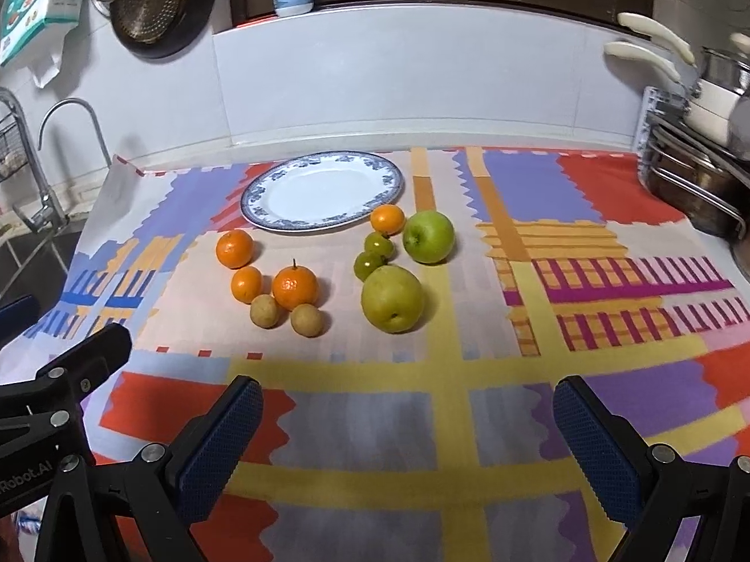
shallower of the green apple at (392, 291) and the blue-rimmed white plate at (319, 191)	The green apple
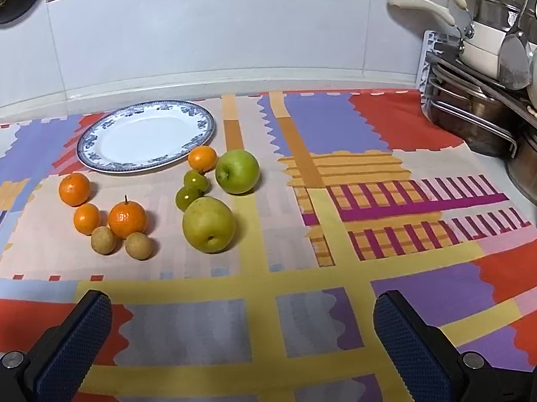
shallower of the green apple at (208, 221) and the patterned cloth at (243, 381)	The patterned cloth
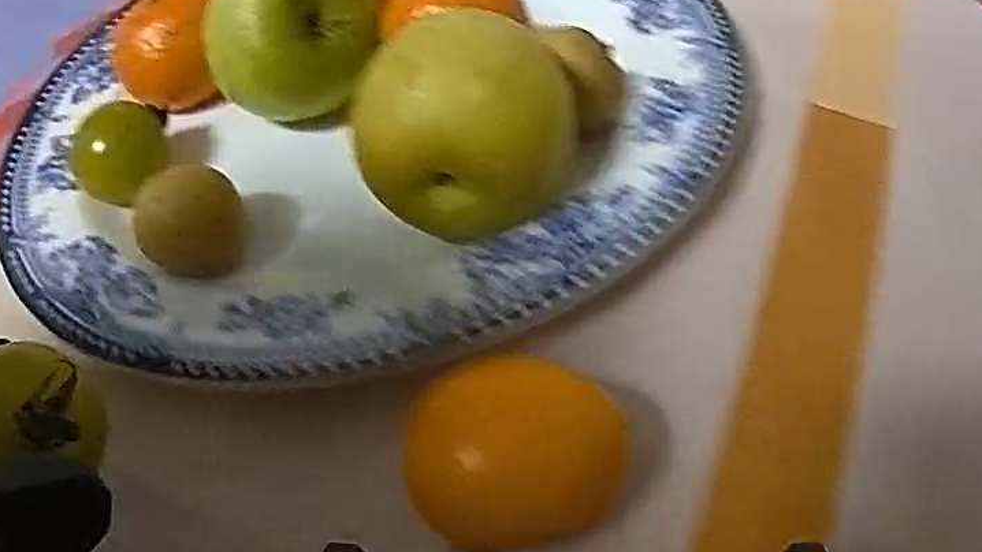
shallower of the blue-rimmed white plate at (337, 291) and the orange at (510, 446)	The orange
